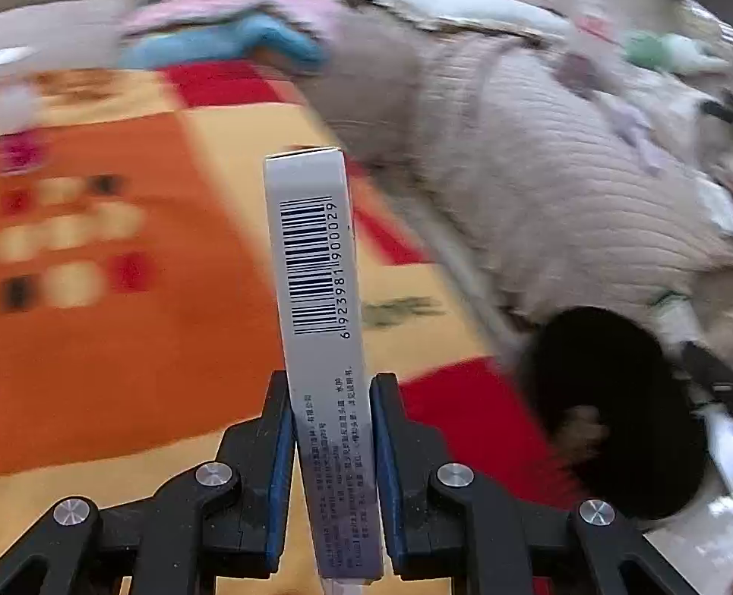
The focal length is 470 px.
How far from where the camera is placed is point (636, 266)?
0.721 meters

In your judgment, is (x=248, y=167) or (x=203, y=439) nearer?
(x=203, y=439)

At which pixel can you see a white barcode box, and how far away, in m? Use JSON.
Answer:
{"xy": [319, 311], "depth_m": 0.102}

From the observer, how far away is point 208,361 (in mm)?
246

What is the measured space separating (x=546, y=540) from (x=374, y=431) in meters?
0.047

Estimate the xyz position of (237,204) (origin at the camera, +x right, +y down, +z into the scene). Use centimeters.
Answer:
(-9.7, -7.0, 33.7)

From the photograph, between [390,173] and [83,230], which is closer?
[83,230]

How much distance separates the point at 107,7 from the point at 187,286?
1.187 metres

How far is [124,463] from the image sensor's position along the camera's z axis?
19.7cm

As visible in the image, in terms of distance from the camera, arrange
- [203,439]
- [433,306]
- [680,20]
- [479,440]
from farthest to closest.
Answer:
[680,20], [433,306], [479,440], [203,439]

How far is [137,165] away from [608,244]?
0.758 meters

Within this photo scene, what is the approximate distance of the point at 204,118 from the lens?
419mm

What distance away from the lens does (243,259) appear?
0.300 metres

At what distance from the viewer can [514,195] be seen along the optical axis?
0.975 meters

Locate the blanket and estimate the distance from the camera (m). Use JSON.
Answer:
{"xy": [185, 311], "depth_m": 0.264}

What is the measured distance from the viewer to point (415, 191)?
1.279 m

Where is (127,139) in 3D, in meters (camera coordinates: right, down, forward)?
(-0.219, -0.145, 0.373)

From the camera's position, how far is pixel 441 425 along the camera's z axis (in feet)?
0.833

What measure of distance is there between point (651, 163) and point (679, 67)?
0.571 m
